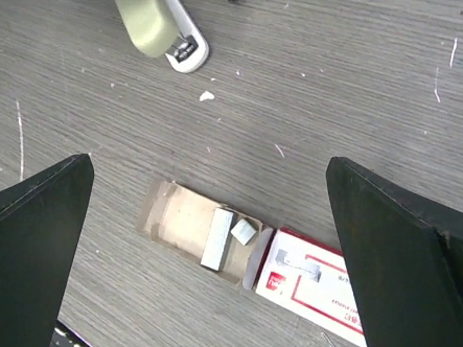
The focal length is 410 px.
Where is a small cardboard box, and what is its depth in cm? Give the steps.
Position in the image: (176, 215)
Opposite edges: (191, 260), (217, 203)
Apparent size = √((217 − 191)² + (260 − 203)²) = 63 px
Real size ≈ 4.0 cm
Depth = focal length × real size ÷ apparent size = 410 × 4.0 ÷ 63 = 26.0 cm
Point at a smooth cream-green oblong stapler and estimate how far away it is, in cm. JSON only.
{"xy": [160, 25], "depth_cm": 25.1}
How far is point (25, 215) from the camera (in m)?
0.099
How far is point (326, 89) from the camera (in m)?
0.256
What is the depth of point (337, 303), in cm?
21.7
